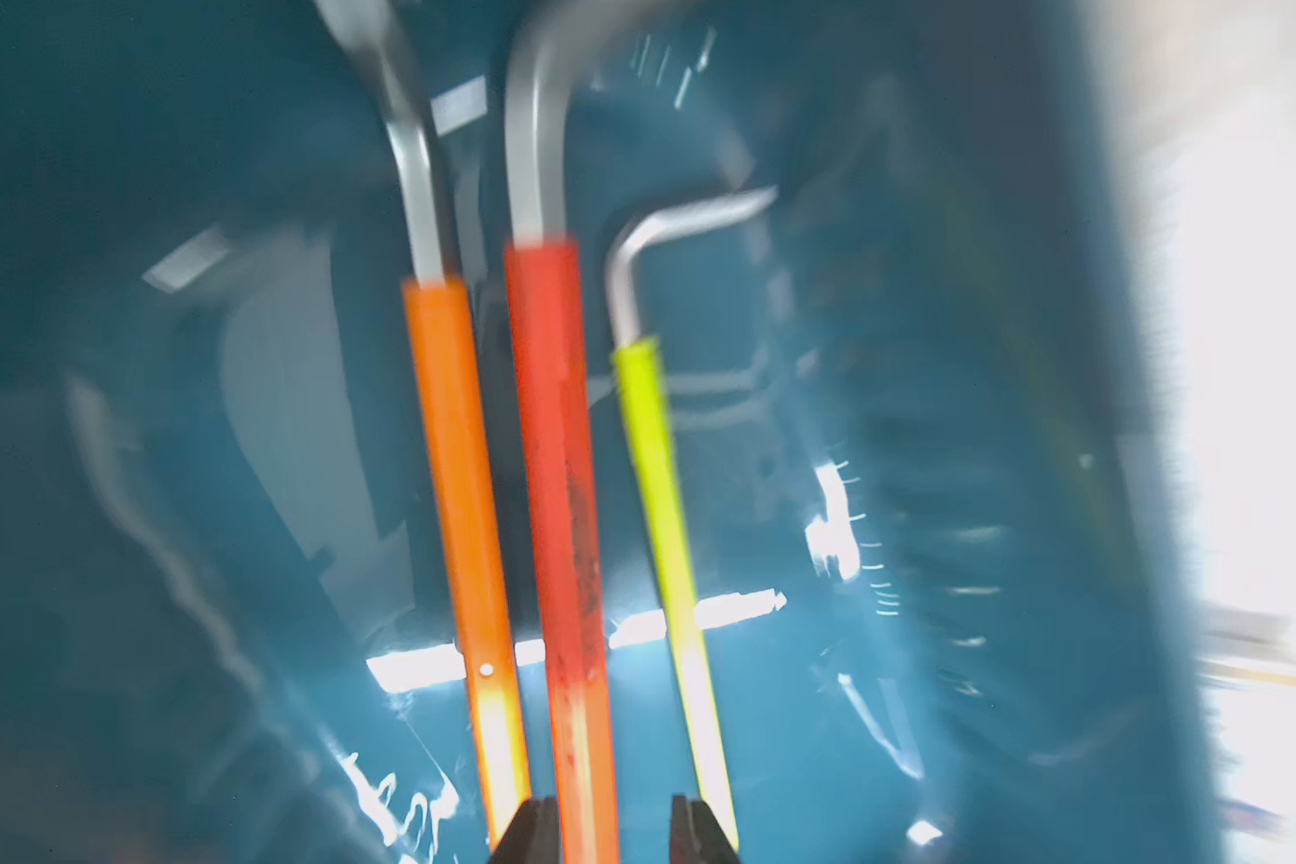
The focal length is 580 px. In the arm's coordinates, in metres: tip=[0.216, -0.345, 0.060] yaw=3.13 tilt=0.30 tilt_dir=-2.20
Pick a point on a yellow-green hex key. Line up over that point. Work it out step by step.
Yellow-green hex key: pixel (664, 503)
Where the gripper would land: (598, 681)
Offset right in the image ≈ 0.016 m
Offset up in the image ≈ 0.037 m
Image right, in the arm's axes = (cos(yaw), sin(yaw)) = (cos(3.13), sin(3.13)) = (-1.000, 0.012)
Image up, in the arm's axes = (-sin(yaw), cos(yaw)) = (-0.012, -1.000)
Move = offset right × image right + offset up × image up = 0.016 × (-1.000, 0.012) + 0.037 × (-0.012, -1.000) = (-0.016, -0.037) m
New position = tip + move = (0.216, -0.345) + (-0.016, -0.037) = (0.200, -0.382) m
Length of the move = √((-0.016)² + (-0.037)²) = 0.040 m
Lined up already (within 0.02 m)? 0.040 ≥ 0.02, so no
